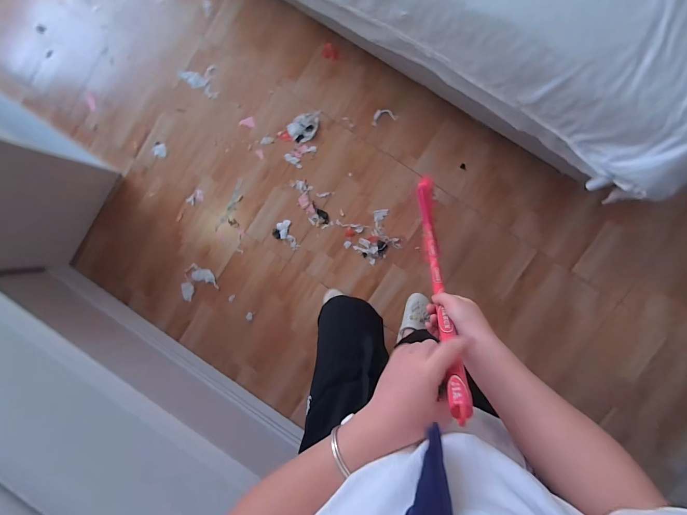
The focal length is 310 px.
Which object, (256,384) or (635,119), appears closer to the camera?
(635,119)

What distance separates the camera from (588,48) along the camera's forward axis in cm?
69.3

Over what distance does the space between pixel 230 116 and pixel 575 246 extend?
1499 millimetres

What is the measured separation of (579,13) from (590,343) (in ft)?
3.819

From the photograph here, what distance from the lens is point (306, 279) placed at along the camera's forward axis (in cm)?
129.9

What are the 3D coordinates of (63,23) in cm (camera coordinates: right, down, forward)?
(-115.0, -95.8, 127.3)

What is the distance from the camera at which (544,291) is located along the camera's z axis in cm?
124.8

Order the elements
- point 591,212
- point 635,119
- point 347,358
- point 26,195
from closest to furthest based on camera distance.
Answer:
point 347,358 < point 635,119 < point 26,195 < point 591,212

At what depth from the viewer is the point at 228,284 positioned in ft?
4.399

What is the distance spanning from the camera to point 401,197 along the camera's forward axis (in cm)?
125.0

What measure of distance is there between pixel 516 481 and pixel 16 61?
2.036 meters

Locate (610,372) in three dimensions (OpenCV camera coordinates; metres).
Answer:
(1.073, 0.461, 1.246)

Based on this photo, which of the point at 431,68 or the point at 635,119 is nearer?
the point at 635,119

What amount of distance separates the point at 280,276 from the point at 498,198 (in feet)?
3.164

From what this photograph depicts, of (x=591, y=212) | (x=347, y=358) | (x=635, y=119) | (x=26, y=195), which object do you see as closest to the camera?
(x=347, y=358)

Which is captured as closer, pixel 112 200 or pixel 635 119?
pixel 635 119

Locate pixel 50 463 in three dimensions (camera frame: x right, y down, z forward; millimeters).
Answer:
(-658, 461, 696)

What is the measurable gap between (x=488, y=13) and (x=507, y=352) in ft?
2.472

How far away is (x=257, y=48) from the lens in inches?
49.53

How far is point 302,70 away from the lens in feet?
4.082

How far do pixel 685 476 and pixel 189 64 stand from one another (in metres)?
2.573

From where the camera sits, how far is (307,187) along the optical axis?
1284 millimetres

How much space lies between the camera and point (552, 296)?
1252mm
